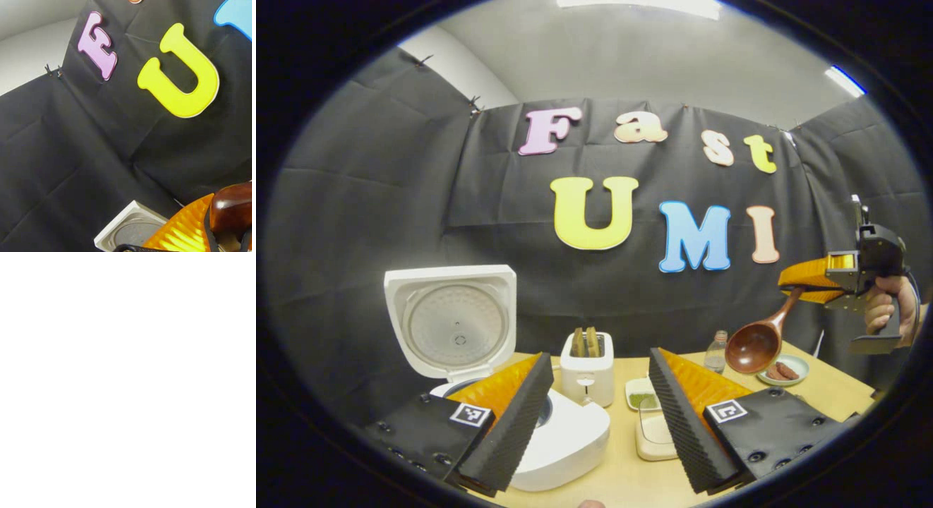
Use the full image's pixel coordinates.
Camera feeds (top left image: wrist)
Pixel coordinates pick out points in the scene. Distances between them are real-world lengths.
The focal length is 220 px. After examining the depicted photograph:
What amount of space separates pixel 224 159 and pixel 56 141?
94.3 cm

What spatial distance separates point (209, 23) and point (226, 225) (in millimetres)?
734

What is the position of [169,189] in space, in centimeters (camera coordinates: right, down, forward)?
(19.6, 36.3, 105.4)

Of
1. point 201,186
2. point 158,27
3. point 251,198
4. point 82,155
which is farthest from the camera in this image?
point 82,155

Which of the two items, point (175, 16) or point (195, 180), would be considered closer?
point (175, 16)

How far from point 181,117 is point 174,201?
0.504 meters

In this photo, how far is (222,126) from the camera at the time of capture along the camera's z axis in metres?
0.764

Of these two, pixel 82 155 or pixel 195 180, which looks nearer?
pixel 195 180

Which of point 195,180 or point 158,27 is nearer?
point 158,27

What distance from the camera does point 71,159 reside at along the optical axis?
1.244 metres

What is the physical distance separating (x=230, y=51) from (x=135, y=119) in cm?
53.6

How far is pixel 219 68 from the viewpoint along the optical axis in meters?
0.670

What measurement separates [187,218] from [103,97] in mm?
1013

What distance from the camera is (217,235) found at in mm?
92

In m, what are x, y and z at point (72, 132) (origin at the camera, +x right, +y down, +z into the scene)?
(-0.307, 0.047, 1.191)

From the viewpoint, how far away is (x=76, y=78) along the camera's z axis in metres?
1.179

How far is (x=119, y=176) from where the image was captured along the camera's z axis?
1099mm

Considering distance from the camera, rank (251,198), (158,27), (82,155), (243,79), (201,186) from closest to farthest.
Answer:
(251,198), (243,79), (158,27), (201,186), (82,155)

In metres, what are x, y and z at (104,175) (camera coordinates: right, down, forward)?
(-0.133, 0.294, 1.145)

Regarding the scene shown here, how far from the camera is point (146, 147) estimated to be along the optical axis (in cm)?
103.2

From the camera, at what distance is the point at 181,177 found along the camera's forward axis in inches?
38.17

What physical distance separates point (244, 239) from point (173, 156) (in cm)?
91.5

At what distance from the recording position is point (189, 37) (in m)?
0.705
